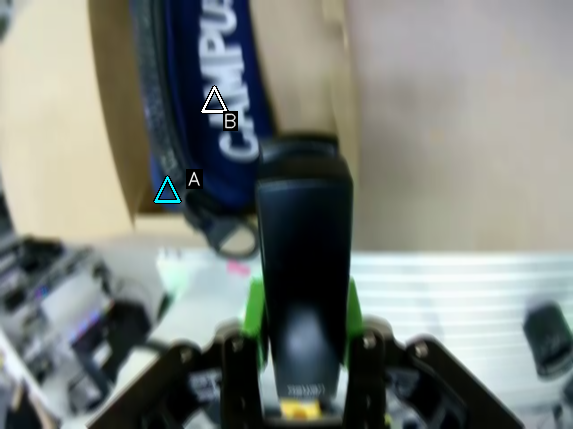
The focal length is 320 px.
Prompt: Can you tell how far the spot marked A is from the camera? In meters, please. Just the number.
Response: 0.205

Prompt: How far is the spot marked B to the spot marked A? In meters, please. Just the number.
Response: 0.075

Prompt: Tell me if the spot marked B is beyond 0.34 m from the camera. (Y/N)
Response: N.

